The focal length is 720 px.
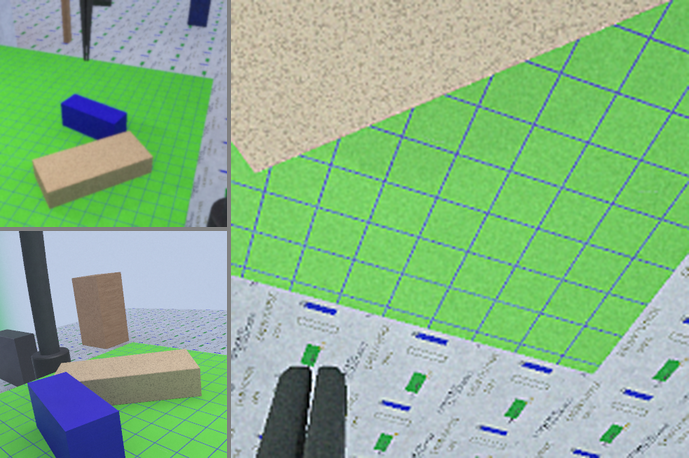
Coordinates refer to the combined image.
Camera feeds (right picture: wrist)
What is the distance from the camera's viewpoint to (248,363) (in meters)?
1.70

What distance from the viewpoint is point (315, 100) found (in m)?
0.31

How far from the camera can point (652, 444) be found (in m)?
1.89

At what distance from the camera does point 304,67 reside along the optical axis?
299mm

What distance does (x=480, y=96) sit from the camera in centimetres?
35.8

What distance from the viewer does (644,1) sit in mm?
283

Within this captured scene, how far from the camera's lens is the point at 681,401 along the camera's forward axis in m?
1.77

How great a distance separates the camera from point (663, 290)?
1548 millimetres
